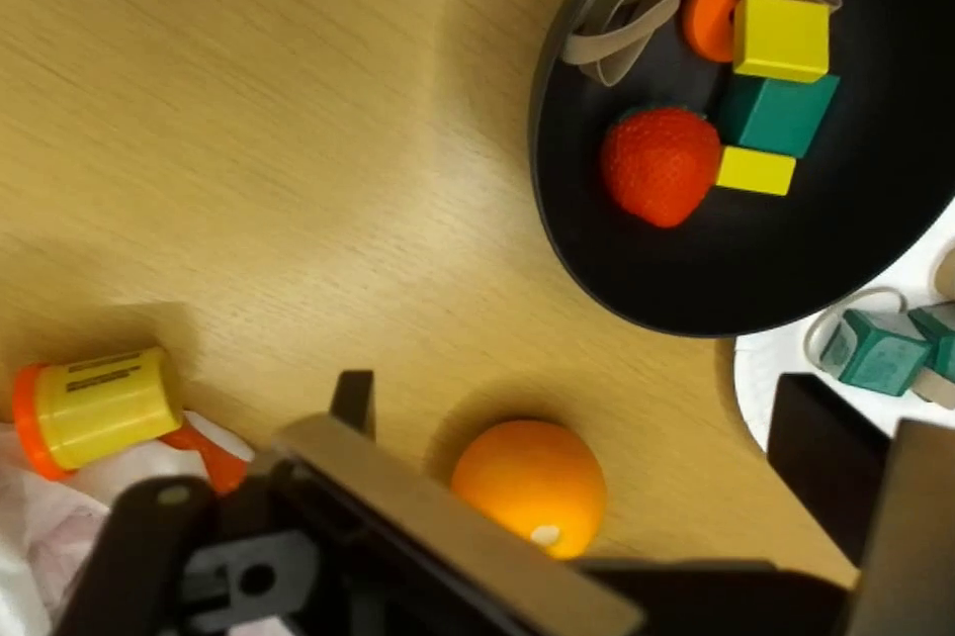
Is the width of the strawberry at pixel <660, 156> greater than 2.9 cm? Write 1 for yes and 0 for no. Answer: 1
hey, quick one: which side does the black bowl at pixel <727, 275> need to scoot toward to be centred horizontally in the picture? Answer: Left.
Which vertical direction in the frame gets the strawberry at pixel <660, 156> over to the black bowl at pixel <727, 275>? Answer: Down.
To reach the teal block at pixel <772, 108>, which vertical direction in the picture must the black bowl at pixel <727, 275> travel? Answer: Up.
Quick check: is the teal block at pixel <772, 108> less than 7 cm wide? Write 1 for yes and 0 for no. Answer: 1
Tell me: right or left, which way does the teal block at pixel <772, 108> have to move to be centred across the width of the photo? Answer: Left.
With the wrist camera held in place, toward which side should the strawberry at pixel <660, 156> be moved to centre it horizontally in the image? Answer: Left.
